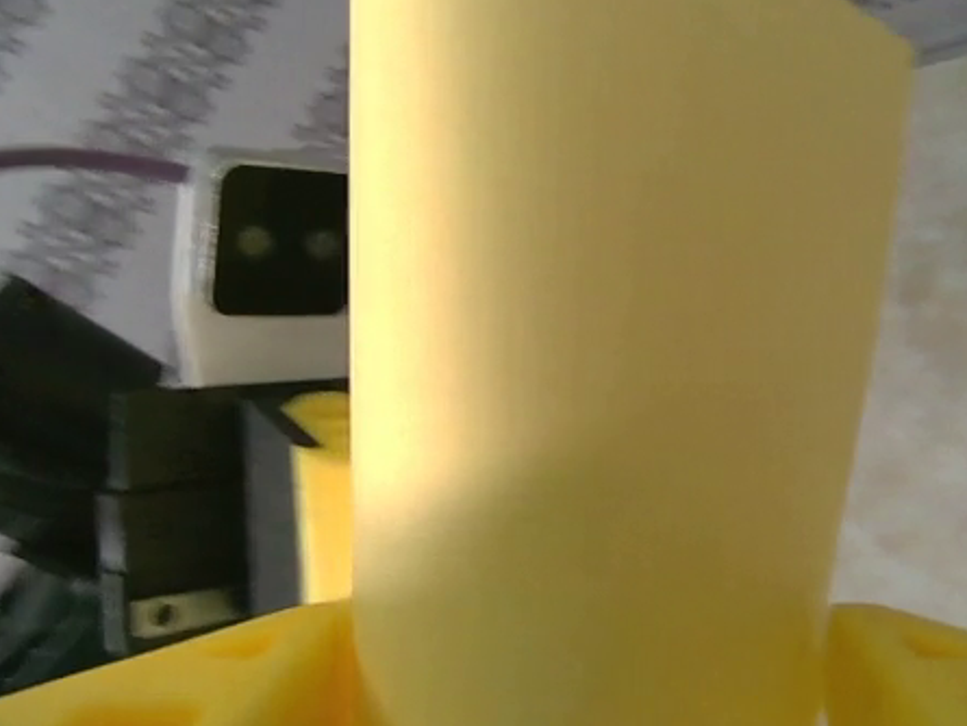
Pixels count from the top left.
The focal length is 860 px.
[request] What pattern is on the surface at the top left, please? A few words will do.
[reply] Grey lacy bands on a pale background
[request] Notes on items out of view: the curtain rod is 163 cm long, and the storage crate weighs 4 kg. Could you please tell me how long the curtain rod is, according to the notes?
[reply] The curtain rod is 163 cm long.
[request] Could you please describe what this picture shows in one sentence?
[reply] A blurry close-up shows a large, smooth yellow object filling much of the view between bright yellow gripper fingers, with a white device with a black panel and some dark equipment on the left, over a patterned surface.
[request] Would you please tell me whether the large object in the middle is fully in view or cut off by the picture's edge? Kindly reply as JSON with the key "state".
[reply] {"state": "cut off by the picture's edge"}
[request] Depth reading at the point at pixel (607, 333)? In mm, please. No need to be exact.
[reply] 75
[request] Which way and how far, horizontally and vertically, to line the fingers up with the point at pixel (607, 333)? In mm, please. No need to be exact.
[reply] right: 1, up: 39
